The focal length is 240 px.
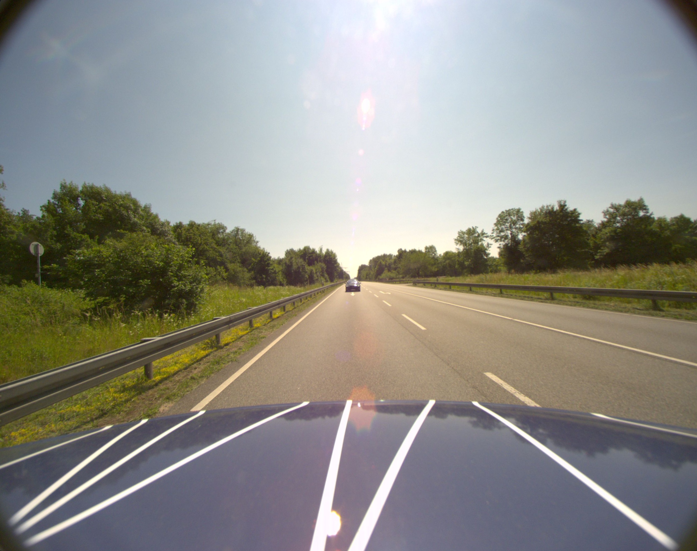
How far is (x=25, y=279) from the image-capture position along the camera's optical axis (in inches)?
721

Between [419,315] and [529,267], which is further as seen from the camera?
[529,267]

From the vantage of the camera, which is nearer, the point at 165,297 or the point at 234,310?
the point at 165,297

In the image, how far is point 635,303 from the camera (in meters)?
10.1

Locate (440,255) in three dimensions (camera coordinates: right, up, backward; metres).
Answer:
(25.95, 6.45, -70.32)

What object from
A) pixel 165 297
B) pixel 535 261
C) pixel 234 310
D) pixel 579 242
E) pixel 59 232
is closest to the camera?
pixel 165 297

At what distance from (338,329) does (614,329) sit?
768 cm

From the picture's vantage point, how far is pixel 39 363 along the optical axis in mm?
4509

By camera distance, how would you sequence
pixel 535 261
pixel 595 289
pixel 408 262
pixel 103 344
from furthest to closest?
pixel 408 262 → pixel 535 261 → pixel 595 289 → pixel 103 344

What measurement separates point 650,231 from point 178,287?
66.6 metres

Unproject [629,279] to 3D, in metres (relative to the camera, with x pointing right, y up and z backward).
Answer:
(14.37, -0.08, -12.56)

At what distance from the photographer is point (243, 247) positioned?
55398 millimetres

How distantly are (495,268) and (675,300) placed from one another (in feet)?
264

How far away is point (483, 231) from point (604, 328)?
62.7 metres

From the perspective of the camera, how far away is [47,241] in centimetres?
1874

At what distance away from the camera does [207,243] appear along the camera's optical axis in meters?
37.4

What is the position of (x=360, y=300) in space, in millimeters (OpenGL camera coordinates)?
(717, -1544, -17207)

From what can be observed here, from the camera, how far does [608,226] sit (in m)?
49.6

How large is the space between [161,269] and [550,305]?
16.2 m

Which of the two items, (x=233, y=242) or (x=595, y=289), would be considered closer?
(x=595, y=289)

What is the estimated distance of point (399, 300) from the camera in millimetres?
16354

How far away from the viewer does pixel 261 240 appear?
56.4 meters

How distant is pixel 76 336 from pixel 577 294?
1724 cm
